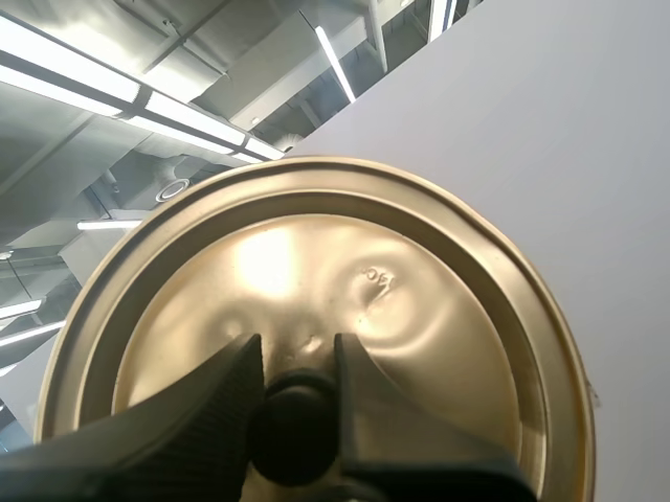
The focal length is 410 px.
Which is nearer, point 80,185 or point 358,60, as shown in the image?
point 80,185

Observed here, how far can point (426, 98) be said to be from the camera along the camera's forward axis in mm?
296

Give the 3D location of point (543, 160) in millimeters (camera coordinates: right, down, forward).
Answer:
(138, -61, 278)

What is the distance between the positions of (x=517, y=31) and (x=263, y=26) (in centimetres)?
116.1

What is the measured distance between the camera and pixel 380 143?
29.9 centimetres

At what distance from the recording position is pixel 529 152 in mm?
281

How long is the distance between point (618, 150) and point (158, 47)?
121.3 centimetres

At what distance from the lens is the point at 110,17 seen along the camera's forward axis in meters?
0.994

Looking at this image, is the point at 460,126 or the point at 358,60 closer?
the point at 460,126

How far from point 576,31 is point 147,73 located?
1.201m

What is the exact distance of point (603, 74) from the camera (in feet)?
0.912

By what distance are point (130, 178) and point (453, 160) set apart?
1.104m

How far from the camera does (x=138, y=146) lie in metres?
1.075

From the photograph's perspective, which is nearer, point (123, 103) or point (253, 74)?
point (123, 103)

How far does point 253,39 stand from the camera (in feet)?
4.159

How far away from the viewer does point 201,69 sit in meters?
1.253

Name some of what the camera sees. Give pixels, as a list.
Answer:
- lid (429, 281)

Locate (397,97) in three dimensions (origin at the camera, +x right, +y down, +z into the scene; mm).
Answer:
(40, -112, 300)
